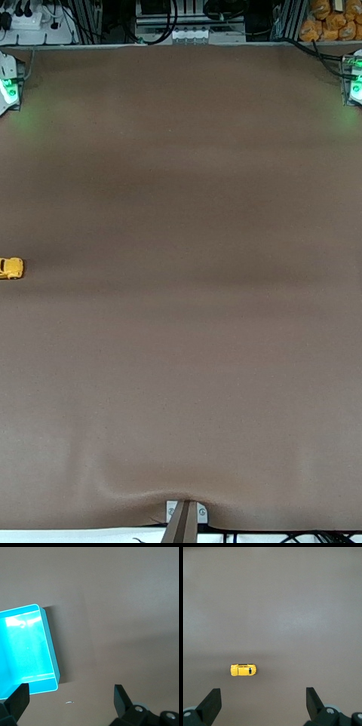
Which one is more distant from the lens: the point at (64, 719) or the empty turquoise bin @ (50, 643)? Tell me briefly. The more distant is the point at (64, 719).
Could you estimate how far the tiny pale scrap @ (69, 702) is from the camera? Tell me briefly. Roughly 64.4 cm.
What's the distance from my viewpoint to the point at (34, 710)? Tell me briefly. 64.6 cm, roughly.
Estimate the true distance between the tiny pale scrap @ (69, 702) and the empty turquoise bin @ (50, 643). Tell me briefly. Roughly 28.8 cm.
